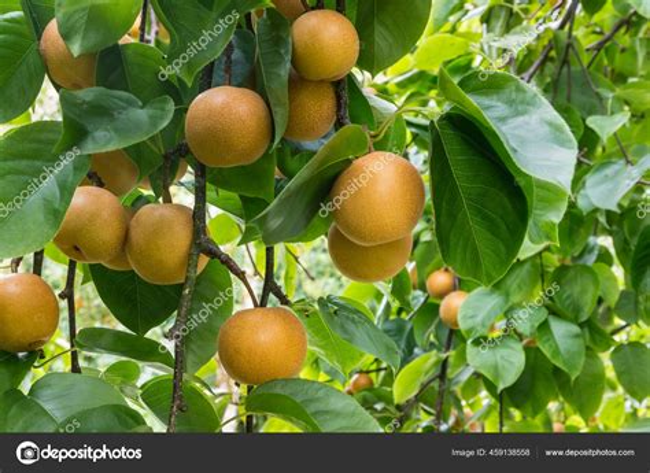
The camera is separated from the ripe brown pear seen at column 377, row 199 by 1.001 metres.
In camera coordinates, the large glossy leaf seen at column 473, row 203 has a depth of 1.058 metres.
Pixel column 119, row 236 appears at a camera distance of 1.068 metres.
